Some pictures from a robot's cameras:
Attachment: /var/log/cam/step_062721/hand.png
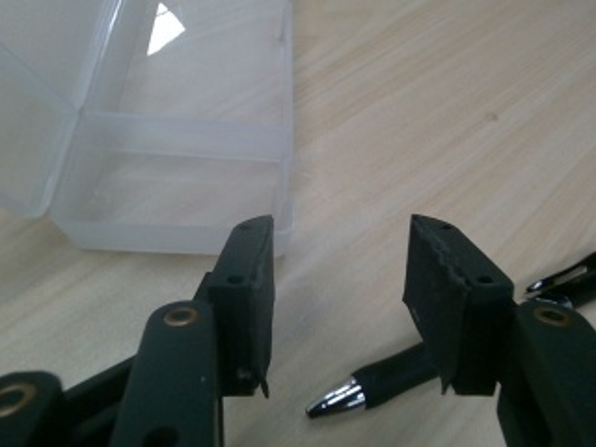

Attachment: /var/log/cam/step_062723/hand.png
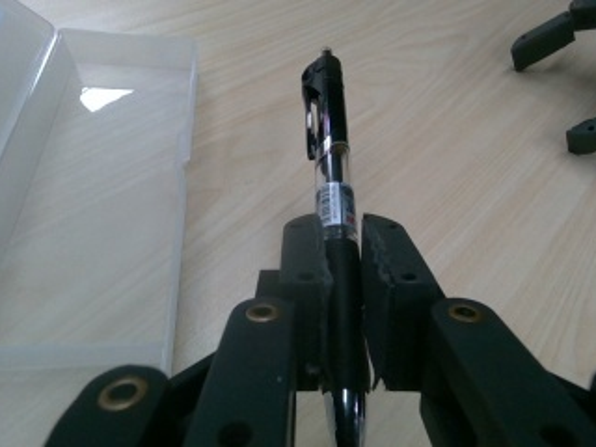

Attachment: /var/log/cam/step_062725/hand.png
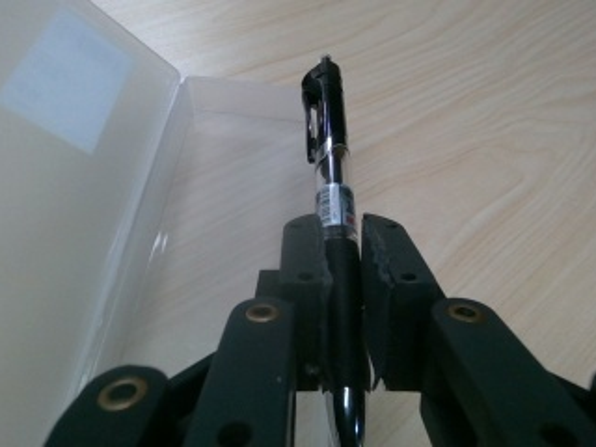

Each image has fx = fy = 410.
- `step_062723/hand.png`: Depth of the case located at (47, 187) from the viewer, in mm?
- 181 mm.
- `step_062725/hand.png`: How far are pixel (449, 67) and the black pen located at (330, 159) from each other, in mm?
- 173 mm.
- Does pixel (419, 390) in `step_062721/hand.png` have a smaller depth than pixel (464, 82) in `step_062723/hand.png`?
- Yes.
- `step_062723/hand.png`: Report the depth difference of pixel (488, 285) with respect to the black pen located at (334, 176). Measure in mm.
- 68 mm.
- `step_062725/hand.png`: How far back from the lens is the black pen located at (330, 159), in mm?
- 125 mm.
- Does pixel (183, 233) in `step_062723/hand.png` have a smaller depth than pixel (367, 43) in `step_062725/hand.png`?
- Yes.
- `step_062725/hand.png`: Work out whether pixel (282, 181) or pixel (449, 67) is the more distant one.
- Pixel (449, 67).
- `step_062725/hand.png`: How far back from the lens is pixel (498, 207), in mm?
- 195 mm.
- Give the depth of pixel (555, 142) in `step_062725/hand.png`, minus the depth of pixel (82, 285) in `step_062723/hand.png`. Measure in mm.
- 68 mm.
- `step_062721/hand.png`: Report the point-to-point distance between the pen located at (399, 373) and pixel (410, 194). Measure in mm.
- 72 mm.
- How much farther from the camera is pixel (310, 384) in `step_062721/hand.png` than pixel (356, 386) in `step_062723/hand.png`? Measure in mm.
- 39 mm.
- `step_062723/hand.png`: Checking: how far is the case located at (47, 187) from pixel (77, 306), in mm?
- 62 mm.
